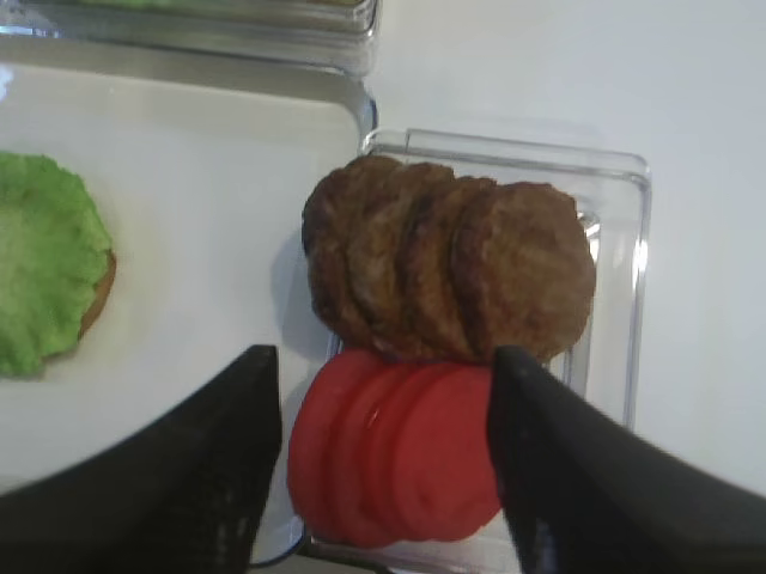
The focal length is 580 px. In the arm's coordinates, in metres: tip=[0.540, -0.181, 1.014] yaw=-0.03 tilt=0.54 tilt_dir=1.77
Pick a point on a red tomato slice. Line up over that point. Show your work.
Red tomato slice: pixel (350, 367)
Spot straight below the gripper: (423, 371)
Error right in the picture: about -0.032 m
Error up in the picture: about 0.002 m
Picture right, in the arm's axes = (cos(yaw), sin(yaw)) = (cos(-0.03), sin(-0.03)) = (1.000, -0.030)
Picture up, in the arm's axes = (-sin(yaw), cos(yaw)) = (0.030, 1.000)
Move = error right * picture right + error up * picture up = -0.032 * (1.000, -0.030) + 0.002 * (0.030, 1.000) = (-0.032, 0.003) m
Goal = tip + move = (0.540, -0.181) + (-0.032, 0.003) = (0.508, -0.178) m
Length of the move = sqrt((-0.032)^2 + 0.003^2) = 0.032 m
Lined up before moving (within 0.02 m)? 0.032 >= 0.02, so no
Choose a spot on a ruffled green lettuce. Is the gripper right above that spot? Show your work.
Ruffled green lettuce: pixel (54, 238)
Spot straight below the gripper: (423, 371)
Error right in the picture: about -0.188 m
Error up in the picture: about 0.066 m
Picture right, in the arm's axes = (cos(yaw), sin(yaw)) = (cos(-0.03), sin(-0.03)) = (1.000, -0.030)
Picture up, in the arm's axes = (-sin(yaw), cos(yaw)) = (0.030, 1.000)
Move = error right * picture right + error up * picture up = -0.188 * (1.000, -0.030) + 0.066 * (0.030, 1.000) = (-0.186, 0.072) m
Goal = tip + move = (0.540, -0.181) + (-0.186, 0.072) = (0.354, -0.109) m
Length of the move = sqrt((-0.186)^2 + 0.072^2) = 0.199 m
Lined up (within 0.02 m)? 0.199 >= 0.02, so no
